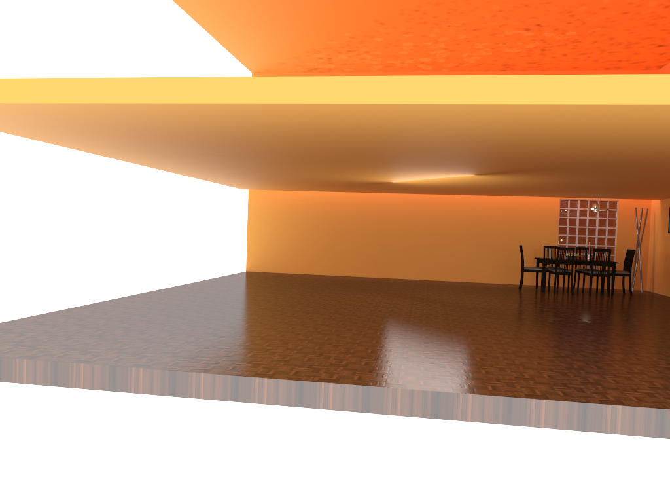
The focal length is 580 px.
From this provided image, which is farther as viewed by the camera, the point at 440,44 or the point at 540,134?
the point at 440,44

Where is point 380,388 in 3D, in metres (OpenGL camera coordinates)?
(0.28, -0.84, -3.55)

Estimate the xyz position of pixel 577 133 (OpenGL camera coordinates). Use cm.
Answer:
(177, 86, -423)

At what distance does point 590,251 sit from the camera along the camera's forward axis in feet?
35.4

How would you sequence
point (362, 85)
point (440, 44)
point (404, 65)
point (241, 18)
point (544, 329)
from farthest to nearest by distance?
point (404, 65) > point (440, 44) > point (241, 18) > point (544, 329) > point (362, 85)

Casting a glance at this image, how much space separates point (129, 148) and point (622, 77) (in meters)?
4.63

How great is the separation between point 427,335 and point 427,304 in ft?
7.98

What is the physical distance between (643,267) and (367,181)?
238 inches

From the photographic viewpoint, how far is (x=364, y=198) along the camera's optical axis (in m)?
11.9

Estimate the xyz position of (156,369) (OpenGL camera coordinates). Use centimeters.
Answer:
(-116, -77, -377)

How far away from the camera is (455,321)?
6.30 metres

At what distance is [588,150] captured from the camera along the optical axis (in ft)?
16.6

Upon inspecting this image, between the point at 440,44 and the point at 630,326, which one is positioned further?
the point at 440,44

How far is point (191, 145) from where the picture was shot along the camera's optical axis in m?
5.62

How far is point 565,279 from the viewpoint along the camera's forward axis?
1137cm

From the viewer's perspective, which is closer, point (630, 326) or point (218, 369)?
point (218, 369)

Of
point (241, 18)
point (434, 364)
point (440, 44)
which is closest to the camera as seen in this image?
point (434, 364)

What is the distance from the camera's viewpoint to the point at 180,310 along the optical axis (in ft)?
21.0

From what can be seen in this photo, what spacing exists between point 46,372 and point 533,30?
8.45 meters

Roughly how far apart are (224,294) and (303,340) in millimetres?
3380

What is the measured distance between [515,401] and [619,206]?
909 centimetres

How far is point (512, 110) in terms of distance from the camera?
3536mm

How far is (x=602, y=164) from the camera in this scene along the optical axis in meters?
5.89
